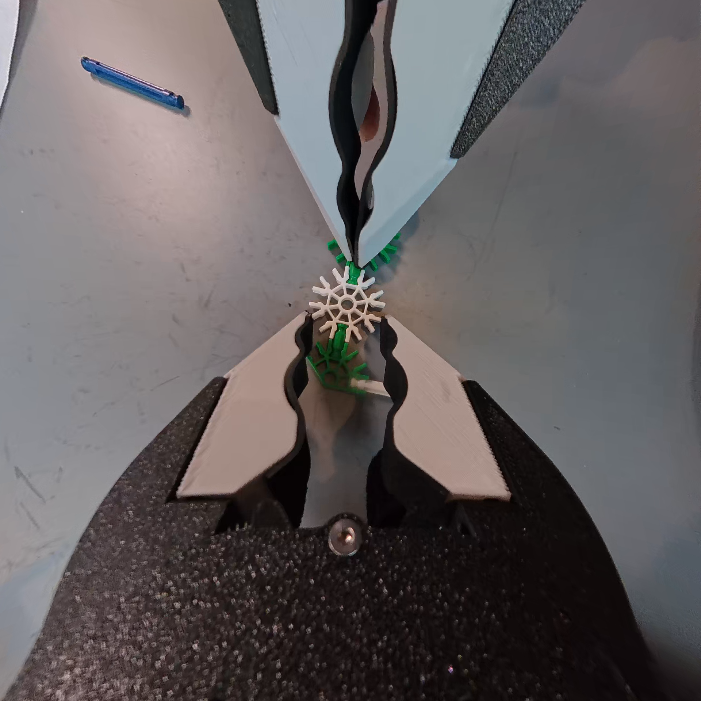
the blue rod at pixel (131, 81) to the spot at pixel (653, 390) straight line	0.321 meters
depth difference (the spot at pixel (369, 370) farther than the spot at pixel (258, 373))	0.055 meters
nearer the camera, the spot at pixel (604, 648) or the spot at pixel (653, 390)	The spot at pixel (604, 648)
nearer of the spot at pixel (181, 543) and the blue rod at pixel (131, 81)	The spot at pixel (181, 543)
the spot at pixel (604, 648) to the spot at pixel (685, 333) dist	0.192 meters
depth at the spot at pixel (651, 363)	0.157 meters
